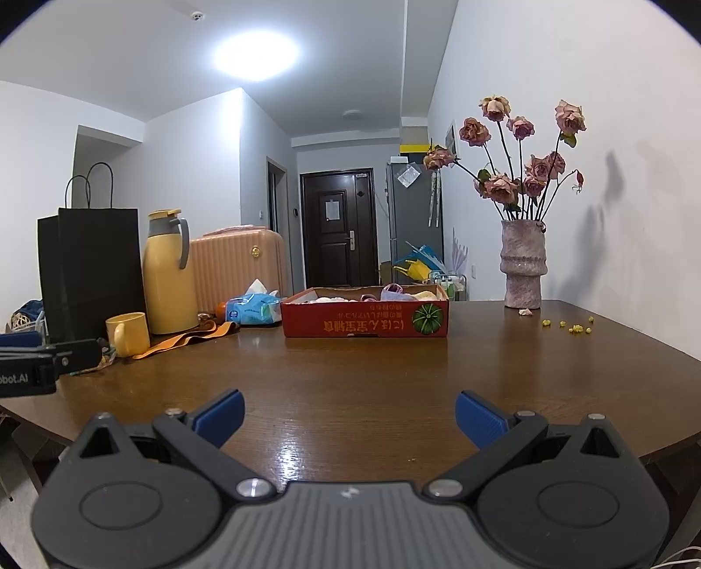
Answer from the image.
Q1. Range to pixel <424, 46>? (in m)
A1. I'd say 1.864 meters.

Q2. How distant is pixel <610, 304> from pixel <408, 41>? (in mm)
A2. It comes to 2405 millimeters.

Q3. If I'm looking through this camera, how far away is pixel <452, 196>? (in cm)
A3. I'd estimate 256.9 centimeters.

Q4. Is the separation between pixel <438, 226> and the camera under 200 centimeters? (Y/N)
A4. N

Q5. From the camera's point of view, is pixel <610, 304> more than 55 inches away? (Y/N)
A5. N

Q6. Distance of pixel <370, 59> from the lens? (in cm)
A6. I'd estimate 229.0 centimeters.

